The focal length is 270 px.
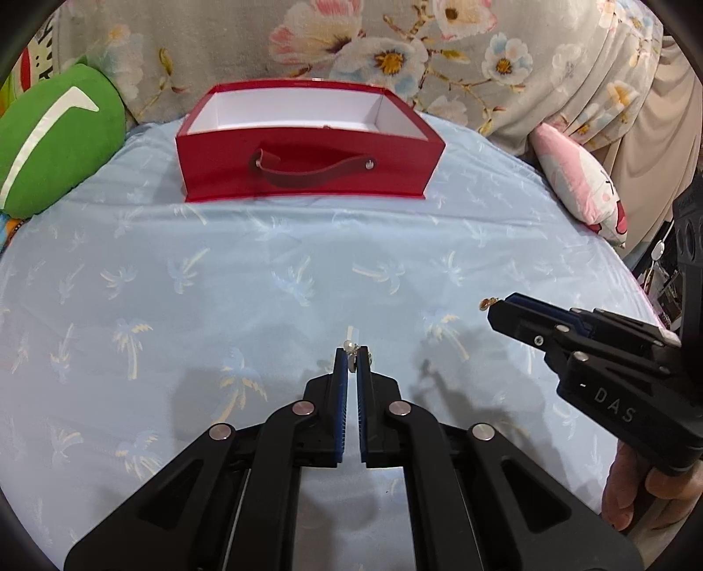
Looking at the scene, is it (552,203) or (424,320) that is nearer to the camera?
(424,320)

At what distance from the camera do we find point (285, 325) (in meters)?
0.200

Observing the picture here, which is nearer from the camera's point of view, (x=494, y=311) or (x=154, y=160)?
(x=494, y=311)

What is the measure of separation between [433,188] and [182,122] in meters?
0.491

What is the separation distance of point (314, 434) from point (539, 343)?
0.113 metres

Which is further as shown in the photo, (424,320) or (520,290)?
(520,290)

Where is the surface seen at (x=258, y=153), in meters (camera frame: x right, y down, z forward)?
(-0.101, -0.143, 0.257)

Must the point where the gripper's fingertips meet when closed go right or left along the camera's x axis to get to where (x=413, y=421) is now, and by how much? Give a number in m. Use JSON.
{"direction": "right", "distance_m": 0.019}

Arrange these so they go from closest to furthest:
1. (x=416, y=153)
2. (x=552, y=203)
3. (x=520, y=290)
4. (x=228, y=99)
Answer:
(x=520, y=290) → (x=416, y=153) → (x=228, y=99) → (x=552, y=203)

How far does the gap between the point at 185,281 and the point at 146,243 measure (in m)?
0.081

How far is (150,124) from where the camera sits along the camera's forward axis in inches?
15.49

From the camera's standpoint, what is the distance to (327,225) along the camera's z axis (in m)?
0.276

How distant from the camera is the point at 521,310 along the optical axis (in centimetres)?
12.5

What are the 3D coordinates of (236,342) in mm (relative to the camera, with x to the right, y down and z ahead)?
(-84, 42, 182)

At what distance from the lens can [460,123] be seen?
0.601 m

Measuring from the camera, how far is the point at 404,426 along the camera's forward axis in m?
0.071

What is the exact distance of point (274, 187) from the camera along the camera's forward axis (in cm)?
30.2

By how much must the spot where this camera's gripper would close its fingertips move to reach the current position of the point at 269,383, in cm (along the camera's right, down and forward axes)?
(-5.5, 3.2, 3.8)

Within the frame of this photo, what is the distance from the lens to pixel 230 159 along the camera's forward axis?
252 mm

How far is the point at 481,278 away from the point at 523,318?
0.165 m

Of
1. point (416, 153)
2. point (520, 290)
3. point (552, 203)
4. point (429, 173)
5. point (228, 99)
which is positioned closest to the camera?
point (520, 290)

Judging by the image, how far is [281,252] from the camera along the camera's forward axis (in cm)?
24.6

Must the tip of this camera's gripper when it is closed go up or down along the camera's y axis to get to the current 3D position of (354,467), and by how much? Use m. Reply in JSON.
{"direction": "down", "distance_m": 0.079}

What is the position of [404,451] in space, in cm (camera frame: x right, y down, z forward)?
(1.5, 4.7, 6.5)

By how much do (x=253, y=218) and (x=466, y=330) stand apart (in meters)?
0.235

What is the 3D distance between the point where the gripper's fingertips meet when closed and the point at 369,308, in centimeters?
9.7

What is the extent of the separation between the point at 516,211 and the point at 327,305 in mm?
418
